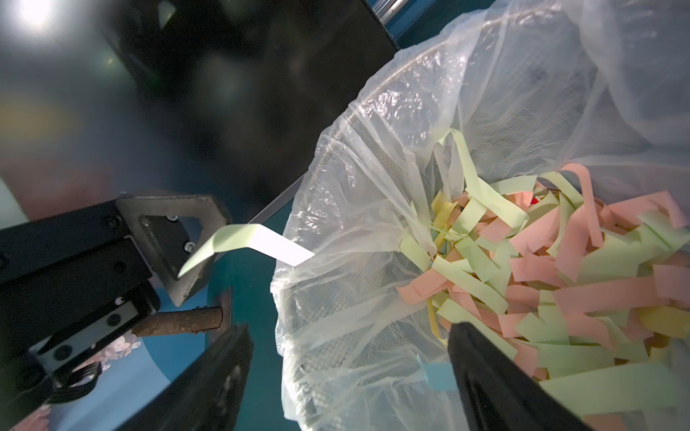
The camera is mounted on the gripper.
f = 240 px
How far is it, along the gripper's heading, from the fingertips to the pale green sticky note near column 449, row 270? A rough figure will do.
6 inches
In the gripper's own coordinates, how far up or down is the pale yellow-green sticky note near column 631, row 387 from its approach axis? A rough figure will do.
Down: 3 inches
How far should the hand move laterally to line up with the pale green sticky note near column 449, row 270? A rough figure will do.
Right: 4 inches
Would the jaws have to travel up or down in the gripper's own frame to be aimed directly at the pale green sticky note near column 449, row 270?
Down
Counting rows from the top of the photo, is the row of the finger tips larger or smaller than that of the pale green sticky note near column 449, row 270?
Larger
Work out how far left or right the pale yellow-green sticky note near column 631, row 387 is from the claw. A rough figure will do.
Right: 7 inches
